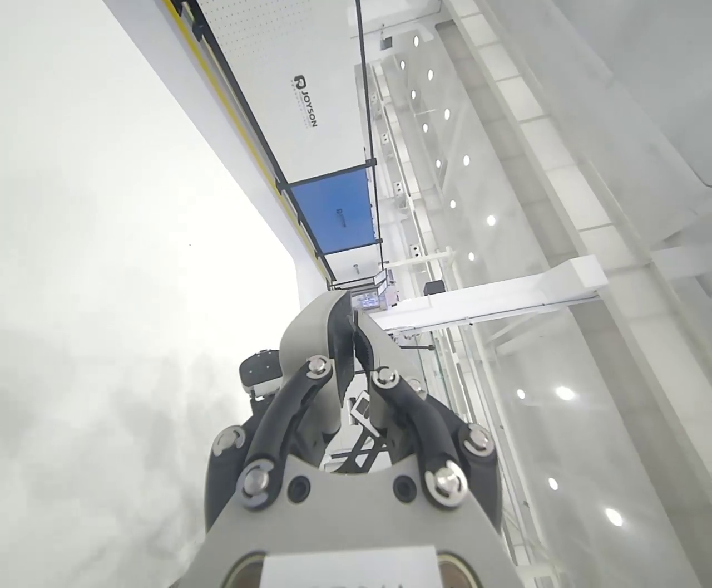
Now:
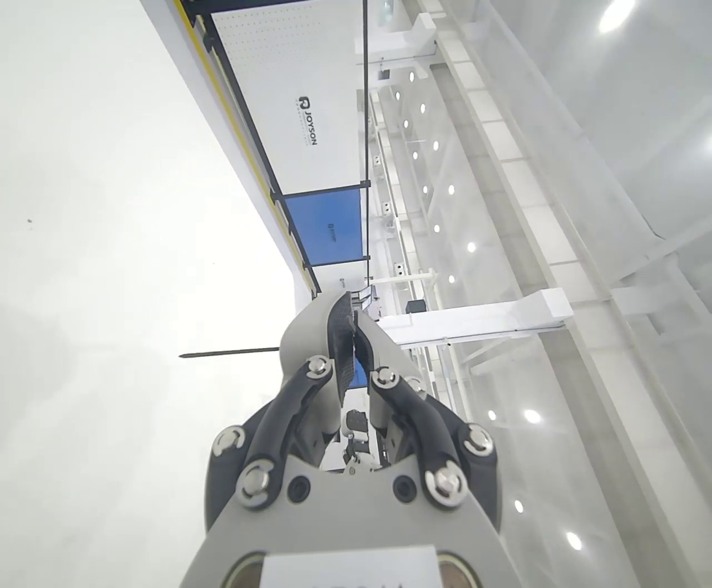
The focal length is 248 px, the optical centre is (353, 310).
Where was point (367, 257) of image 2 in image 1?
[379, 240]
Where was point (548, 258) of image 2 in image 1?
[577, 224]
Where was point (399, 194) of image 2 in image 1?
[411, 171]
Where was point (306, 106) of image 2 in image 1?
[302, 85]
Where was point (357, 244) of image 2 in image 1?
[368, 228]
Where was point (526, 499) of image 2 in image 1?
[561, 475]
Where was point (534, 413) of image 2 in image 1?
[567, 390]
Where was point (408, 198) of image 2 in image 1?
[420, 175]
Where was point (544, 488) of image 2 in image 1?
[580, 466]
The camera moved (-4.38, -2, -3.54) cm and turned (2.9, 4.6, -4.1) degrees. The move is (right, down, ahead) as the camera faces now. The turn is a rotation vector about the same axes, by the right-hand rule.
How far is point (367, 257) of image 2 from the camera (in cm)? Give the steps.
Same point in image 1: (379, 240)
Lens distortion: small
With the camera's turn undone = (379, 240) rotated by (-2.9, -4.6, 4.1) degrees = (363, 255)
Disparity in x = 363 - 367 = -4 px, too small to triangulate
Estimated depth ~ 347.2 cm
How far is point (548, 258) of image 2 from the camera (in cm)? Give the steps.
Same point in image 1: (577, 224)
Lens distortion: small
With the camera's turn undone = (577, 224) rotated by (-2.9, -4.6, 4.1) degrees = (545, 257)
Disparity in x = 545 - 548 = -3 px, too small to triangulate
Estimated depth ~ 339.6 cm
